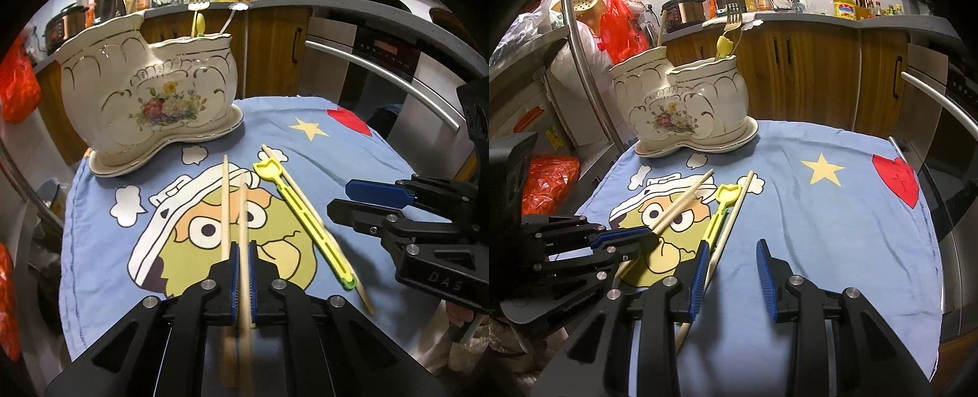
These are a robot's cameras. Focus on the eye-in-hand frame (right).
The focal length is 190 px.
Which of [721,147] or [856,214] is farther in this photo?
[721,147]

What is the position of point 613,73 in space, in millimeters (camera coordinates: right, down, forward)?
(-140, -152, 153)

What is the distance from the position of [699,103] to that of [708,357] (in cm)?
22.0

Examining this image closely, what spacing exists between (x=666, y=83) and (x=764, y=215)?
18.3 cm

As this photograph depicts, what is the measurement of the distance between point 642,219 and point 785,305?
170 mm

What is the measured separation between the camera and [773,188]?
0.611ft

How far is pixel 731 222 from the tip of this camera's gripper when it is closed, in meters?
0.039

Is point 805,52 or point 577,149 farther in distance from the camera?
point 805,52

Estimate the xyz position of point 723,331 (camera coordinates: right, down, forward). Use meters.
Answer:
(-0.005, 0.089, 0.105)

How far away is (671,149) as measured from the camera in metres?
0.245

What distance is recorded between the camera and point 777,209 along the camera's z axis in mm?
168

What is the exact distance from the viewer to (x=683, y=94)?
170 mm

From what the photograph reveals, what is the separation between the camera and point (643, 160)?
0.264 m

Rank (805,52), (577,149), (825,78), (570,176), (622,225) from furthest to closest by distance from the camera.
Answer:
(825,78), (805,52), (577,149), (570,176), (622,225)

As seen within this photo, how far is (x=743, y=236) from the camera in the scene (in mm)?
156

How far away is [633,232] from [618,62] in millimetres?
930

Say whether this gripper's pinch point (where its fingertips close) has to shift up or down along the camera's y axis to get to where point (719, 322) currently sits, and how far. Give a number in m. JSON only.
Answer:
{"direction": "down", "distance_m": 0.048}

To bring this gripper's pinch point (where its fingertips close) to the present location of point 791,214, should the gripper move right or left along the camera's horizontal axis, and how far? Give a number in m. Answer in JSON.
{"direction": "right", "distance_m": 0.052}

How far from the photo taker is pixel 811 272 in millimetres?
122

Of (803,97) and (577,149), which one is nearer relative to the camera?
(577,149)

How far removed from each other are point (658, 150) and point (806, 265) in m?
0.221

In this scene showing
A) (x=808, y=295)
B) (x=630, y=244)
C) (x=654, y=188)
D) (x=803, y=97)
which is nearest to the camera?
(x=808, y=295)

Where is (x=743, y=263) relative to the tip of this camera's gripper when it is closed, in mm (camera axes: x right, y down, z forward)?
(8, 12, 10)

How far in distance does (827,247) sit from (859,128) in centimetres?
96.9

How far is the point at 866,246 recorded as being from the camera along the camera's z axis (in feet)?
0.401

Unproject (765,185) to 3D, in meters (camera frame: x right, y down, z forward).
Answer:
(0.036, -0.015, 0.191)

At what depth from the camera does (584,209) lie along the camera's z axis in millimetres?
213
